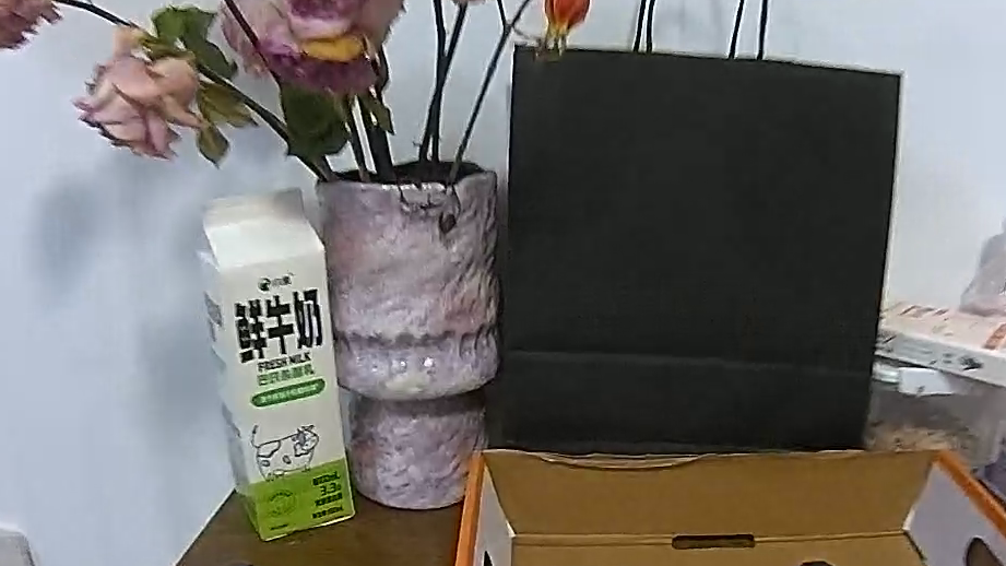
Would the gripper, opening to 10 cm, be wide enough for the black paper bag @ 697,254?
no
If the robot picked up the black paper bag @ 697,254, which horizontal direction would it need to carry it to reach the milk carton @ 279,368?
left
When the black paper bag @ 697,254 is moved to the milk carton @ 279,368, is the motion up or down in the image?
down
